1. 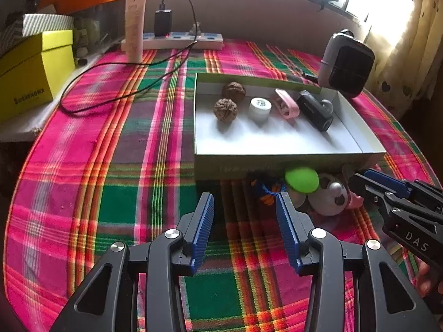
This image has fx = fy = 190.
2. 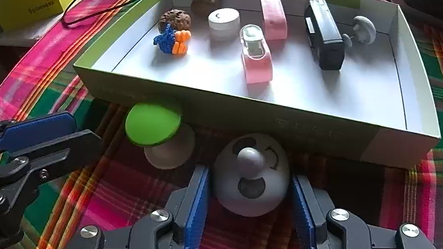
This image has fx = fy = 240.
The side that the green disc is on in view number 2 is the left.
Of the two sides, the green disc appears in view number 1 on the right.
